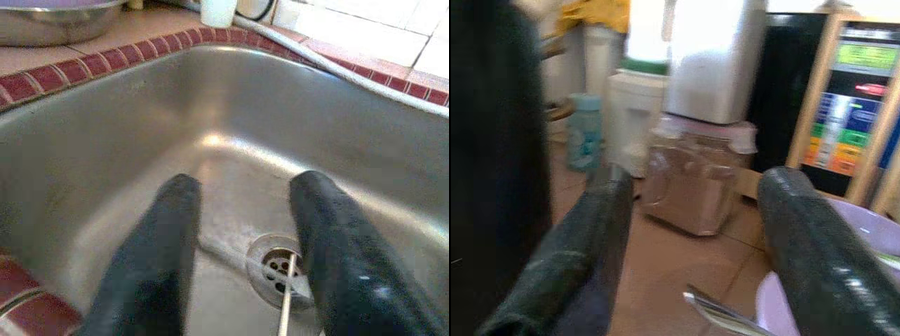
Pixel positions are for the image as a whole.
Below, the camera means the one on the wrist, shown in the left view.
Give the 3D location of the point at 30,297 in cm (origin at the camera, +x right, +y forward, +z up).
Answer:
(-5.8, 8.4, -4.0)

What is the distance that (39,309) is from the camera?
8.1 cm

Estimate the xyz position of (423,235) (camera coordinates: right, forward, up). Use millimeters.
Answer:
(235, 331, -85)

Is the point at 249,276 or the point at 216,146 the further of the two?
the point at 216,146

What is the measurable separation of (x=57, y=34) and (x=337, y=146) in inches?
11.96

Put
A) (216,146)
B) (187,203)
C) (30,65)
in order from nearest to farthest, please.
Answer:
1. (187,203)
2. (30,65)
3. (216,146)

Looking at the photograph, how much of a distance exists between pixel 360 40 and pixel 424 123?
0.142 meters

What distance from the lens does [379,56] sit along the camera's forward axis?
0.357 metres

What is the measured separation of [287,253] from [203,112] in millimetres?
197

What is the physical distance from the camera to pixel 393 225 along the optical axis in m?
0.343

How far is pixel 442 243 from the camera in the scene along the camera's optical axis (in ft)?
1.053

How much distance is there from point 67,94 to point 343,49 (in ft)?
1.072

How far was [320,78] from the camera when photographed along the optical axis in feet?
1.028

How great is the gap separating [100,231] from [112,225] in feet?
0.038

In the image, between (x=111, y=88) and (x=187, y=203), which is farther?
(x=111, y=88)

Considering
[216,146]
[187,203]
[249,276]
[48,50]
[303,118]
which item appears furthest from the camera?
[216,146]

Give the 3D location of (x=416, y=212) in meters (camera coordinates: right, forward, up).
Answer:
(0.229, 0.335, -0.057)

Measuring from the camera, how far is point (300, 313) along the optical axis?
0.256m

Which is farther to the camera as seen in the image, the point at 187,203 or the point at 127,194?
the point at 127,194

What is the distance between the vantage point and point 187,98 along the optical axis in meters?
0.332

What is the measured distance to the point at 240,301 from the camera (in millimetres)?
258

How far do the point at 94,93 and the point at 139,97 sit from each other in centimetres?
5.2

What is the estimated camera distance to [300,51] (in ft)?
1.048
